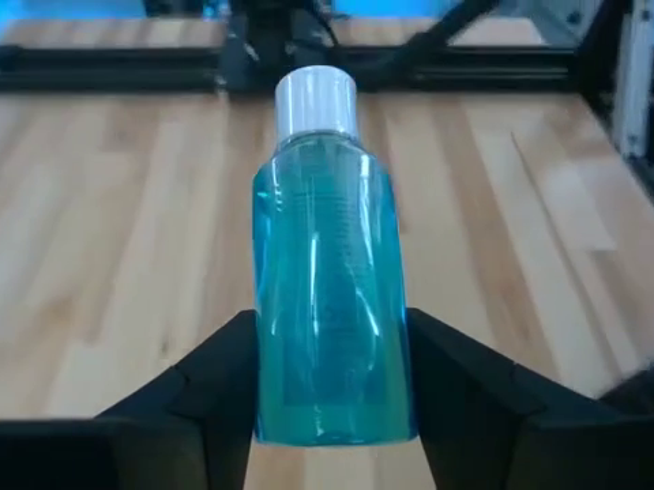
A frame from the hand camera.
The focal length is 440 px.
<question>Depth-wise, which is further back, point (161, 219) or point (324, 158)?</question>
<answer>Point (161, 219).</answer>
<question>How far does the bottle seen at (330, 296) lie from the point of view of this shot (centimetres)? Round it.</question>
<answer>9 cm.</answer>
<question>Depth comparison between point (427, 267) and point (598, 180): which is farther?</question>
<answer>Point (598, 180).</answer>
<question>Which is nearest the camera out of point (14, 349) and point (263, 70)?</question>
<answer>Point (14, 349).</answer>
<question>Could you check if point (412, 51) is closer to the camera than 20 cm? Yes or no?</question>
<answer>No.</answer>
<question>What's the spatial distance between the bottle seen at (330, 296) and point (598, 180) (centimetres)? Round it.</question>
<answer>45 cm.</answer>
